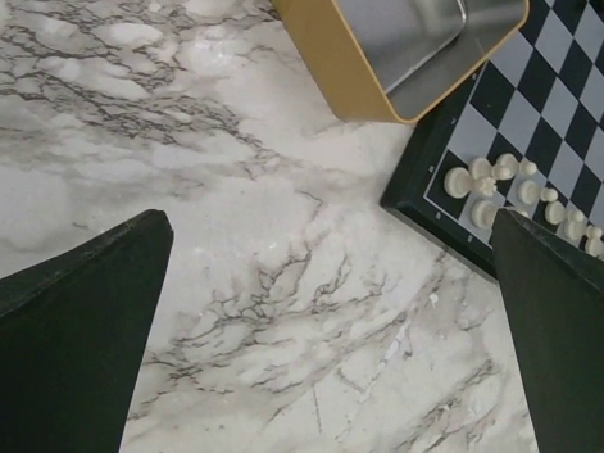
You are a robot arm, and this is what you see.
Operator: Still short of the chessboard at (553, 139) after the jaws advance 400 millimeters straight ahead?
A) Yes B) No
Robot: B
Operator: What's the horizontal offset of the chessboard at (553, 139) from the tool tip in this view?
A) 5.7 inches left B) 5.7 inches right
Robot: B
